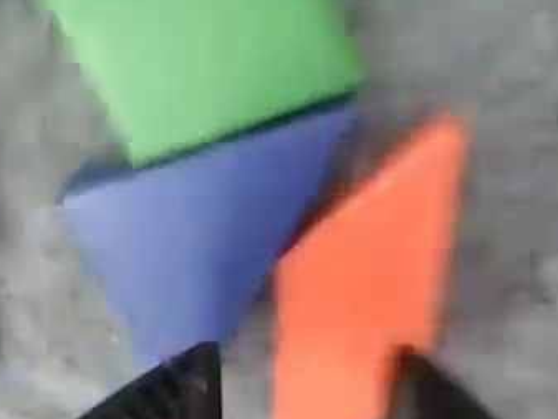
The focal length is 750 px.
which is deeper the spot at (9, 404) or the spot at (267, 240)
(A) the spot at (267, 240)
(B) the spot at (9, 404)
(B) the spot at (9, 404)
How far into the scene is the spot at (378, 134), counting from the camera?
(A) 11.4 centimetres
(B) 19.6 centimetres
(A) 11.4 centimetres
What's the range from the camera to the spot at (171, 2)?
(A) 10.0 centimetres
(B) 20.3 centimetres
(A) 10.0 centimetres
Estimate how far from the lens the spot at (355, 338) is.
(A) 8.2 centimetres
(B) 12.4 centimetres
(B) 12.4 centimetres
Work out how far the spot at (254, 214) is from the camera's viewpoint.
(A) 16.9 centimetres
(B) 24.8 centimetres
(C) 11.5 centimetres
(C) 11.5 centimetres
